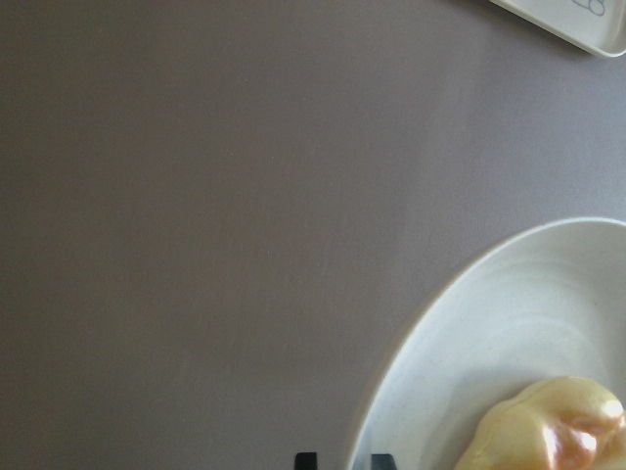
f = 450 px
distance point (525, 445) and point (93, 393)
Answer in mm. Just the number. Answer: 226
is point (269, 194) more distant from the lens than point (525, 445)
Write 1 for yes and 0 for no. Answer: 1
Find the depth of point (273, 443). Answer in mm. Just the number. Answer: 304
how far away is point (252, 399) from point (440, 409)
Answer in mm. Just the number. Answer: 155
Measured from the camera, is point (425, 148) farther than point (93, 393)? Write 1 for yes and 0 for no. Answer: 1
How far is point (440, 409) from where the picture was taken in mm? Just the number. Answer: 174
